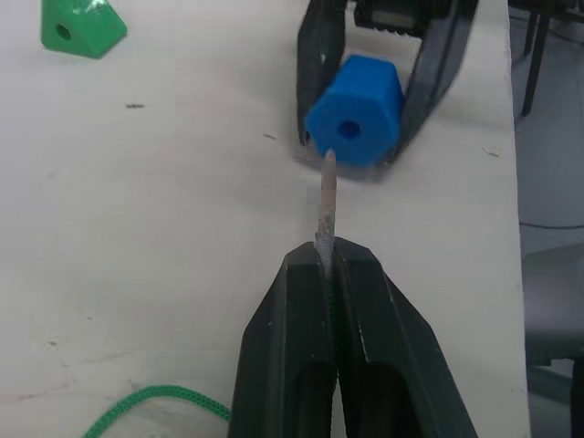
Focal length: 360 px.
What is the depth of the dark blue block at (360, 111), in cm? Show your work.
Physical size: about 3.1 cm
Edge pixels: (327, 89), (398, 138)
Size in the image = sqrt((398 - 327)^2 + (138 - 89)^2) = 86 px
Depth = focal length * physical size / size in the image = 360 * 3.1 / 86 = 13.0 cm
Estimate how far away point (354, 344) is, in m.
0.06
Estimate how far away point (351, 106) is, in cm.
12.5
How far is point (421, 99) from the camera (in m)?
0.13
